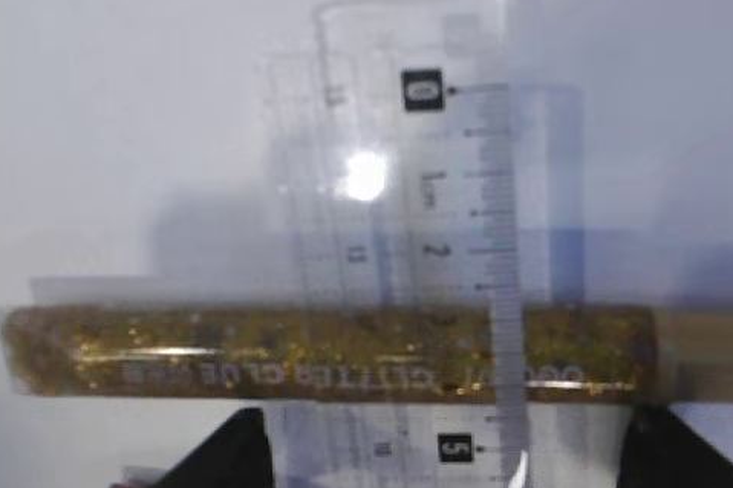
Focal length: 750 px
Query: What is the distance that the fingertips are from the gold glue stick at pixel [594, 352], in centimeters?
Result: approx. 3.1 centimeters
